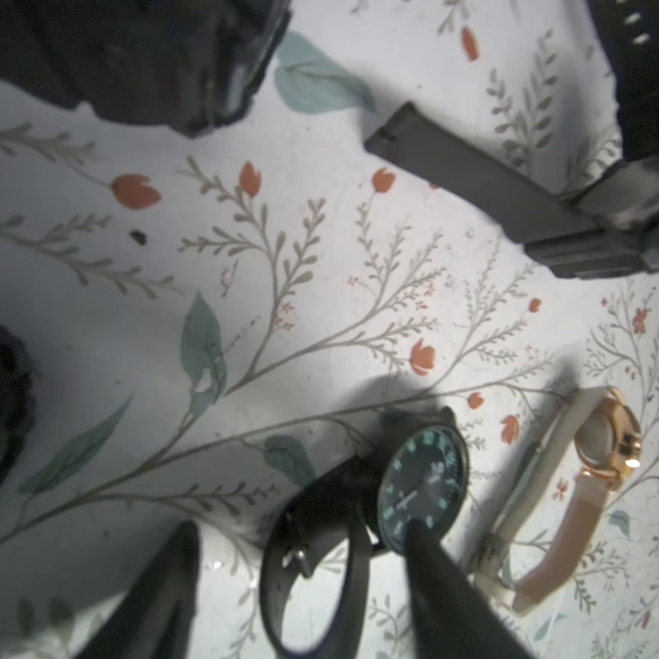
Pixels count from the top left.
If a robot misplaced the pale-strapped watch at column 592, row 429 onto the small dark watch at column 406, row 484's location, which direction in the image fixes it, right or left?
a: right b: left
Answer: a
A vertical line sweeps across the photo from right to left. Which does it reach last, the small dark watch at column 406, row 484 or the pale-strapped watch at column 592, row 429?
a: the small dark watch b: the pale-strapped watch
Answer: a
